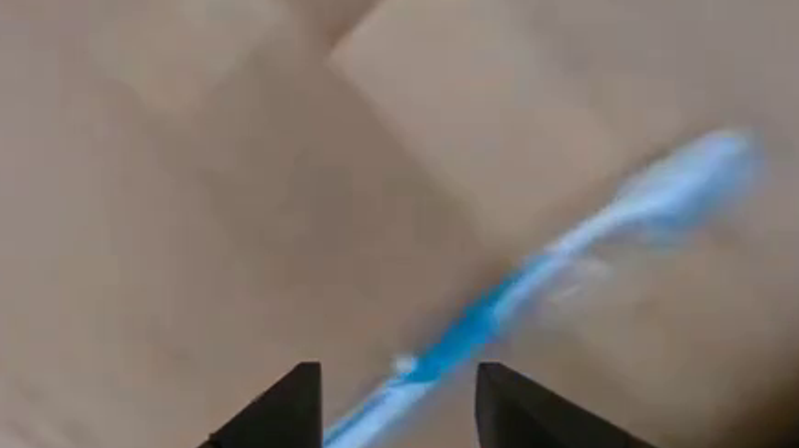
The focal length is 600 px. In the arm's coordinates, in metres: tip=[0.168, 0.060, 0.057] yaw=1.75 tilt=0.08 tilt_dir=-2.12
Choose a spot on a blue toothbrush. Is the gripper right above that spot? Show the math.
Blue toothbrush: at (489, 314)
Spot straight below the gripper: (400, 281)
Offset right in the image ≈ 0.026 m
Offset up in the image ≈ -0.010 m
Image right, in the arm's axes = (cos(yaw), sin(yaw)) = (cos(1.75), sin(1.75)) = (-0.178, 0.984)
Image up, in the arm's axes = (-sin(yaw), cos(yaw)) = (-0.984, -0.178)
Move = offset right * image right + offset up * image up = 0.026 * (-0.178, 0.984) + (-0.010) * (-0.984, -0.178) = (0.005, 0.027) m
Target = tip + move = (0.168, 0.060) + (0.005, 0.027) = (0.173, 0.087) m
Distance to move = sqrt(0.005^2 + 0.027^2) = 0.027 m
Lined up (within 0.02 m)? 0.027 >= 0.02, so no
